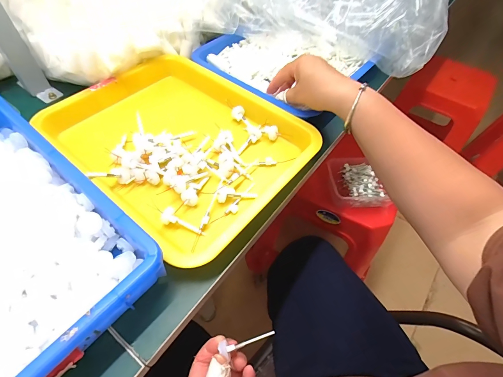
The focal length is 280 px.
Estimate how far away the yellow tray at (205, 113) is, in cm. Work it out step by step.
Endpoints: (53, 104), (211, 260)
Physical size ≈ 31.8 cm
Size in pixels = √((211 - 53)² + (260 - 104)²) = 222 px
Distance from the camera = focal length · physical size / size in pixels = 280 · 31.8 / 222 = 40.1 cm
